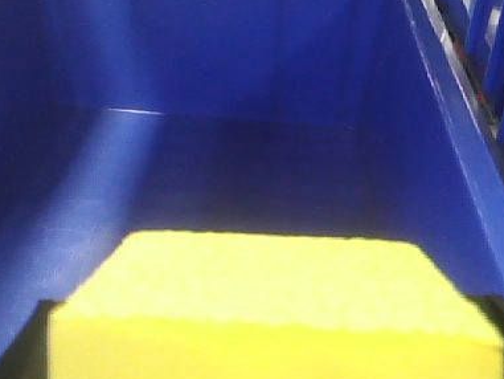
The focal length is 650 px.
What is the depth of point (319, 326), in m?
0.074
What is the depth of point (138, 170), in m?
0.579
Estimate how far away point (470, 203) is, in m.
0.305
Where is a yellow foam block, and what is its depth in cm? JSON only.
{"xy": [230, 367], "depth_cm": 7.3}
